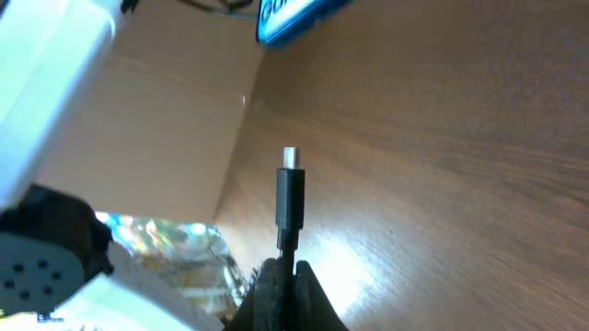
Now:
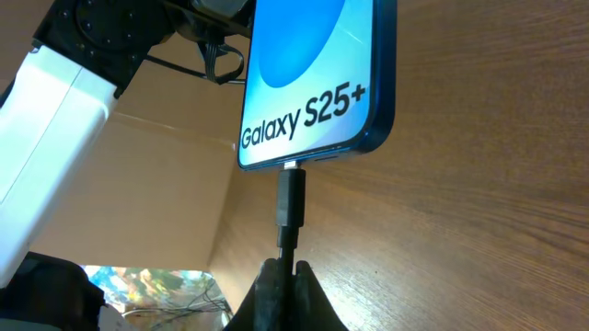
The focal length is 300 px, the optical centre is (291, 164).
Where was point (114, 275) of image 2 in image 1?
[121, 226]
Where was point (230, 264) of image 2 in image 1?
[237, 220]
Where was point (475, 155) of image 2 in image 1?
[517, 111]
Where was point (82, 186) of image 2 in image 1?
[87, 133]
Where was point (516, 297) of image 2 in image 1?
[549, 263]
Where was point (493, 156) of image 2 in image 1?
[540, 112]
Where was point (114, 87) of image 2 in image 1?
moved
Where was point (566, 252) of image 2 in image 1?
out of view
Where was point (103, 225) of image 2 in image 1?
[109, 175]
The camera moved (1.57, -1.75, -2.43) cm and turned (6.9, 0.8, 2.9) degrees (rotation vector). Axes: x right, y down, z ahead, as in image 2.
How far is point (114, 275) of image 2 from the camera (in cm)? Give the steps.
Match in image 1: (121, 226)
Lens distortion: small
Without the rotation = (121, 226) rotated by (-6.9, -0.8, -2.9) degrees = (114, 275)
Parallax in x = 114 - 114 = 0 px, too small to triangulate
Depth by eye ≈ 202.9 cm
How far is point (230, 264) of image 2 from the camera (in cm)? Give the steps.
Match in image 1: (237, 220)
Lens distortion: small
Without the rotation = (237, 220) rotated by (-6.9, -0.8, -2.9) degrees = (235, 262)
Parallax in x = 235 - 230 = 5 px, too small to triangulate
Depth by eye ≈ 78.0 cm
